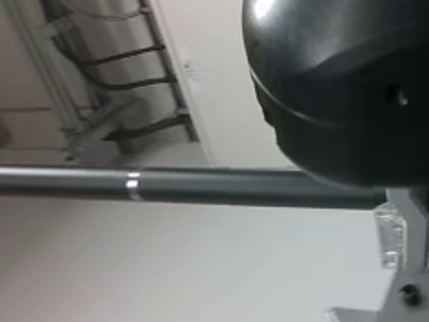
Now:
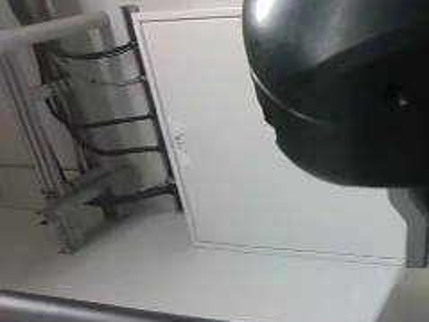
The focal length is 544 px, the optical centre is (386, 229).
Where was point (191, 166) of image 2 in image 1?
[202, 93]
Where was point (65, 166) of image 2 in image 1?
[79, 103]
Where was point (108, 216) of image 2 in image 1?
[124, 151]
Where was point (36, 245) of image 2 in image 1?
hidden
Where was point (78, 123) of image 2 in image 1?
[84, 60]
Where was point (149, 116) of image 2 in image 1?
[155, 47]
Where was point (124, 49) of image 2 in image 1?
out of view
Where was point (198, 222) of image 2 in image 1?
[214, 148]
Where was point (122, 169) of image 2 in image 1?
[133, 103]
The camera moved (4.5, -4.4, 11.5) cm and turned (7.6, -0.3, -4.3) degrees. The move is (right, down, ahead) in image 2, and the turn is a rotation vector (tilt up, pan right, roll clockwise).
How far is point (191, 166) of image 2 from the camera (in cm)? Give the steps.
Match in image 1: (202, 93)
Lens distortion: small
With the camera's turn undone = (202, 93) rotated by (-7.6, 0.3, 4.3) degrees = (218, 155)
Shift in x = 218 − 191 = 27 px
Pixels from centre = 218 − 386 = -168 px
Depth = (focal length × move right − pixels from centre × move ahead) ÷ shift = (544 × 4.5 − (-168) × 11.5) ÷ 27 = (2448 − (-1932)) ÷ 27 = 4380 ÷ 27 = 162.2 cm
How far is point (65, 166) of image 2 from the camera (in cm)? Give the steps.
Match in image 1: (79, 103)
Lens distortion: small
With the camera's turn undone = (79, 103) rotated by (-7.6, 0.3, 4.3) degrees = (97, 156)
Shift in x = 97 − 65 = 32 px
Pixels from centre = 97 − 386 = -289 px
Depth = (focal length × move right − pixels from centre × move ahead) ÷ shift = (544 × 4.5 − (-289) × 11.5) ÷ 32 = (2448 − (-3323.5)) ÷ 32 = 5771.5 ÷ 32 = 180.4 cm
